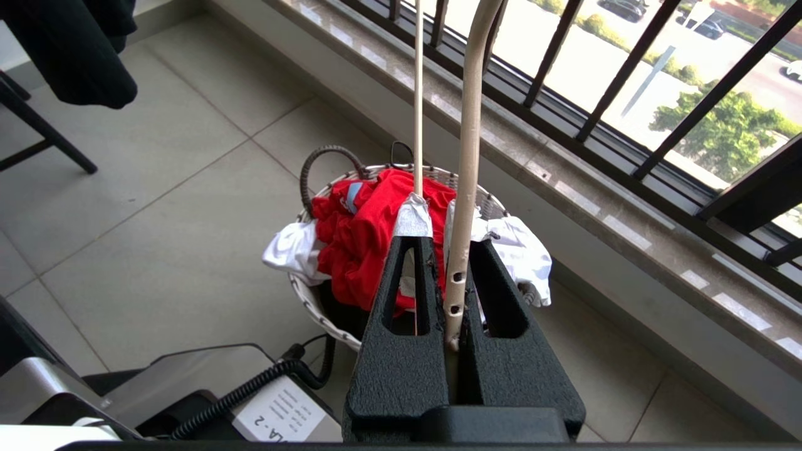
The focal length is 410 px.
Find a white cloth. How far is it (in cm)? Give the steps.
Position in the image: (293, 248)
Edge pixels: (264, 261), (319, 251)
Size in the image = √((319 - 264)² + (261 - 251)²) = 56 px
Actual size ≈ 8.3 cm
Distance from the camera = focal length · actual size / size in the image = 410 · 8.3 / 56 = 60.8 cm
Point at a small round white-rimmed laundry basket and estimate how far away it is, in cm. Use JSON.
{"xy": [491, 208], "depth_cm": 70.8}
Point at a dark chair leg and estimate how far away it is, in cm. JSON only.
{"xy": [51, 135], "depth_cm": 94.1}
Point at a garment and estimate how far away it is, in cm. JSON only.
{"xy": [71, 32], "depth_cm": 44.2}
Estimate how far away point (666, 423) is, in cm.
84.7
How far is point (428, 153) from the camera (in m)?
1.017
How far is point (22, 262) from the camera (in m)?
0.938
